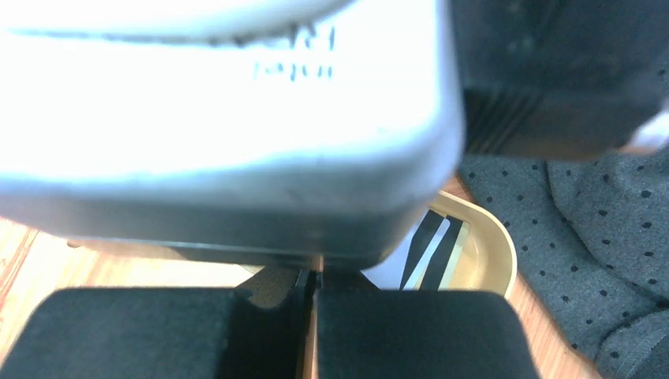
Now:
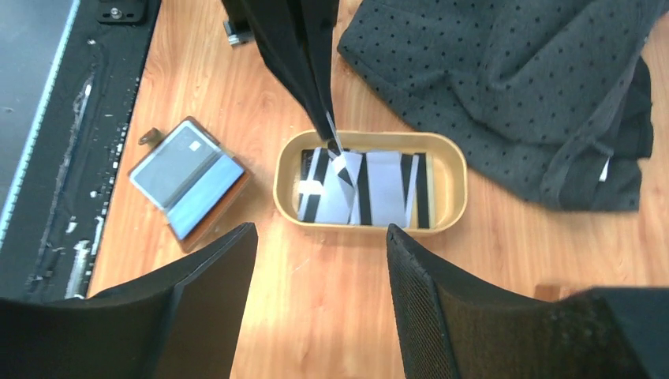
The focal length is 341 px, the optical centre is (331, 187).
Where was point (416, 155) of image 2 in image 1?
[449, 218]
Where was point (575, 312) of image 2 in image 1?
on the gripper
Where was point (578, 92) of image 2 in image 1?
out of view
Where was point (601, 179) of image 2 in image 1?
out of view
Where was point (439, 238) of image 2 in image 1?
hidden
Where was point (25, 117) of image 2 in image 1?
out of view
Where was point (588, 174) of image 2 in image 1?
out of view
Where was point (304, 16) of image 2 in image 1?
moved
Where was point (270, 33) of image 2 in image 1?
moved
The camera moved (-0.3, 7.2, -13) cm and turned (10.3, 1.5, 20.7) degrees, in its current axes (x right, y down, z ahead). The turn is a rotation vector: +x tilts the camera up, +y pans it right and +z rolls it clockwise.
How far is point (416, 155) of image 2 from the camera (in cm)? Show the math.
Same point in image 1: (449, 218)
Lens distortion: small
With the camera's turn undone = (449, 218) rotated by (-10.3, -1.5, -20.7) degrees = (456, 236)
Shift in y = 236 - 155 = 81 px
Pixels from centre = 236 - 187 = 49 px
Depth = (focal length × move down - pixels from centre × move ahead) / shift = (341 × 7.2 - 49 × (-13)) / 81 = (2455.2 - (-637)) / 81 = 3092.2 / 81 = 38.2 cm
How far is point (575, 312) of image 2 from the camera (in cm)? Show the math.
Same point in image 1: it moves with the camera, so can't triangulate
Depth by eye ≈ 3.7 cm
